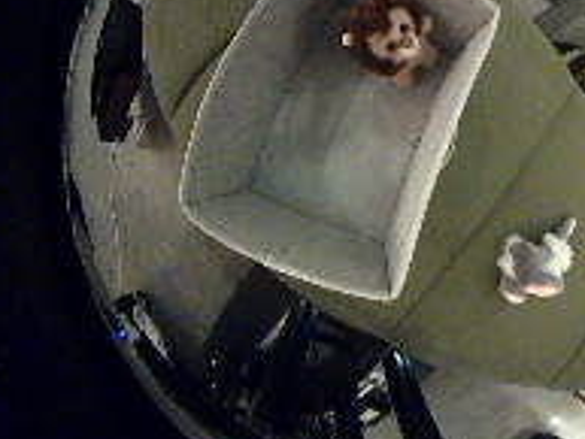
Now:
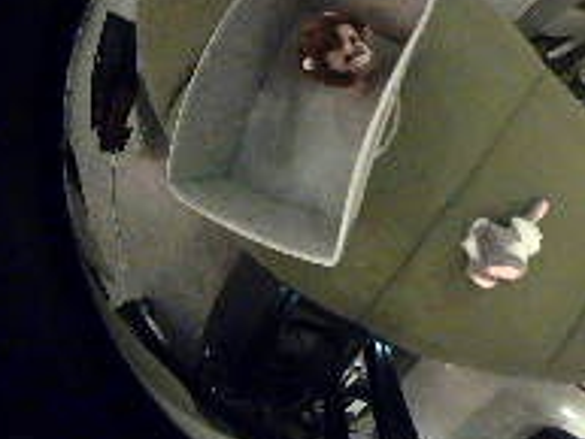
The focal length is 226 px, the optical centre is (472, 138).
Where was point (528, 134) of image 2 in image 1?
[560, 151]
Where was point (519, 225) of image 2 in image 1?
[553, 243]
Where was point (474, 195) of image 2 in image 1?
[506, 212]
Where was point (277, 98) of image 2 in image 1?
[305, 103]
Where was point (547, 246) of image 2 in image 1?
[575, 264]
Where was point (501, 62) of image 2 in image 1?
[537, 76]
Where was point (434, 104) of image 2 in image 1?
[474, 118]
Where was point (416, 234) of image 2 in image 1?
[451, 251]
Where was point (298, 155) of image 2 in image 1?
[330, 168]
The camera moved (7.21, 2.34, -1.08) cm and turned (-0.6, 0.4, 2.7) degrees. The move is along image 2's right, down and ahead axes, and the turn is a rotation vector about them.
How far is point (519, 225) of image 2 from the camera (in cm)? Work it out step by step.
Same point in image 1: (553, 243)
Lens distortion: too large to triangulate
Depth by eye ~ 41.7 cm
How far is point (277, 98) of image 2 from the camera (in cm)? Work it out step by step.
Same point in image 1: (305, 103)
Lens distortion: too large to triangulate
Depth by eye ~ 30.3 cm
